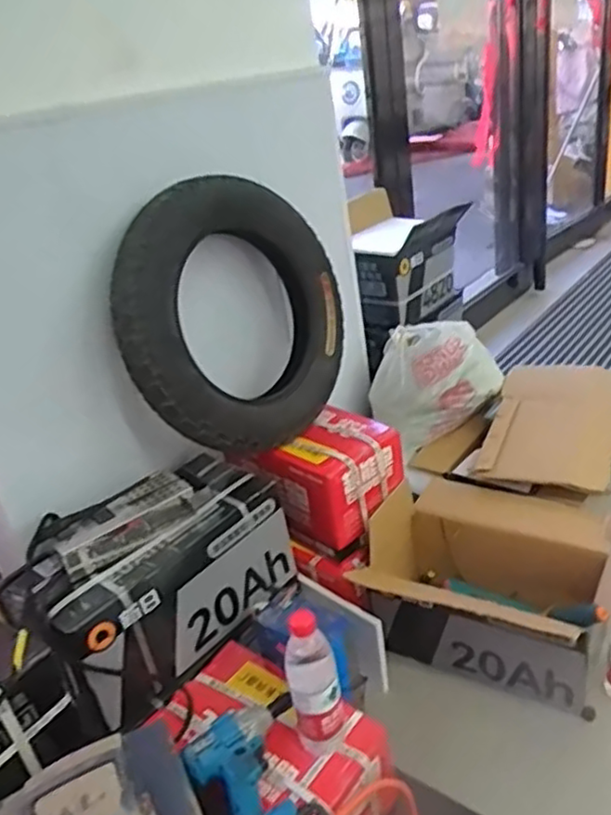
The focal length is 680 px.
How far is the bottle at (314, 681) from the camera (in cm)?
88.7
